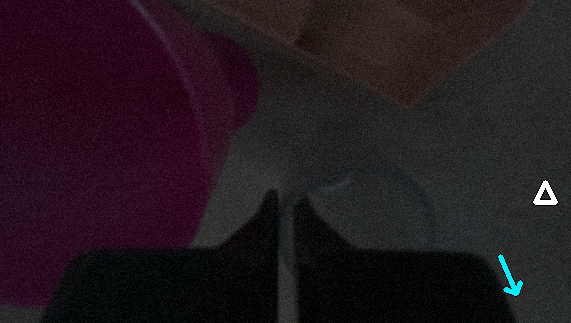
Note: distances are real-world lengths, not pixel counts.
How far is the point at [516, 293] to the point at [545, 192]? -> 10.5 centimetres
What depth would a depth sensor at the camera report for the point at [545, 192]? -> 24.4 centimetres
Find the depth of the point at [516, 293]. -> 27.7 centimetres
